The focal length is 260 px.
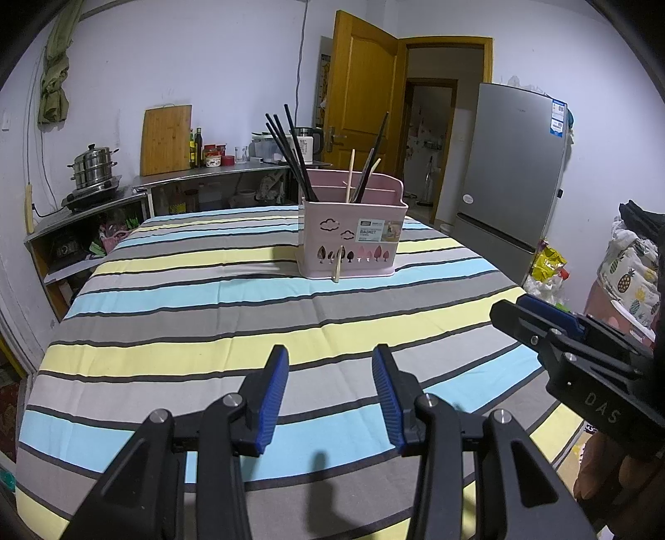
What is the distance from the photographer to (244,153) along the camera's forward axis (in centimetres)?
149.8

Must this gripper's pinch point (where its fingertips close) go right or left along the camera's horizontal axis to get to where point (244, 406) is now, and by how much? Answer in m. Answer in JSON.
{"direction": "left", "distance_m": 0.027}

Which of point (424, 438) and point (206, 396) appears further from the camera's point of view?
point (206, 396)

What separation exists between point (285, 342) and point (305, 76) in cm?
208.1

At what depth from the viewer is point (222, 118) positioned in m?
1.320

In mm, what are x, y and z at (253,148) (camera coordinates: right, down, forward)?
(-525, -957, 1542)

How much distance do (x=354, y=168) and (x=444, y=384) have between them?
1879 millimetres

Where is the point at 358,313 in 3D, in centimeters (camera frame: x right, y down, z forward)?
(3.4, 3.3, 29.9)

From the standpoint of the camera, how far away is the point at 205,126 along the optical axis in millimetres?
1277

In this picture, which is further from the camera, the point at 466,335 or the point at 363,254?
the point at 363,254

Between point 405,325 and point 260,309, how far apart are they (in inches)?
6.72

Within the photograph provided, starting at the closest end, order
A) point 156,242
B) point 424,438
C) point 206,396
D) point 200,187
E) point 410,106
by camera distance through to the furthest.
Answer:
1. point 424,438
2. point 206,396
3. point 156,242
4. point 200,187
5. point 410,106

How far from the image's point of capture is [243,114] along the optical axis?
1.395 metres

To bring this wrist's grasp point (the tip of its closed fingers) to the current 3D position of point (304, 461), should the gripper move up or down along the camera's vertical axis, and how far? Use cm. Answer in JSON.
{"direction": "down", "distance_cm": 9.1}

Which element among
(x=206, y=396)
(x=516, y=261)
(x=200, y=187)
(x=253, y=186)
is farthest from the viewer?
(x=253, y=186)

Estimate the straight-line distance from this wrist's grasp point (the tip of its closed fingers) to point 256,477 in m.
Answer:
0.110

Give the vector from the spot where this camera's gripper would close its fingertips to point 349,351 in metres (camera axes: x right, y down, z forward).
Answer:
(0.020, 0.031, 0.118)

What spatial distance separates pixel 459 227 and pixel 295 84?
5.093 ft

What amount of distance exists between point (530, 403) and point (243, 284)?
38.0 cm

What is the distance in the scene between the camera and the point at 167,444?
2.09 inches

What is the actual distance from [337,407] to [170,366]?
16.1 centimetres

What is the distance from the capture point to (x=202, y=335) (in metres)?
0.244

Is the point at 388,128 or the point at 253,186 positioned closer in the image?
the point at 253,186

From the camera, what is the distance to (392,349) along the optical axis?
0.256 metres

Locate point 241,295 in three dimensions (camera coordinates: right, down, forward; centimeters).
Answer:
(-11.0, 1.2, 30.7)

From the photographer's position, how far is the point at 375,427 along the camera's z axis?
179 mm

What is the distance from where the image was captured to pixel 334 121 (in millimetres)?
1491
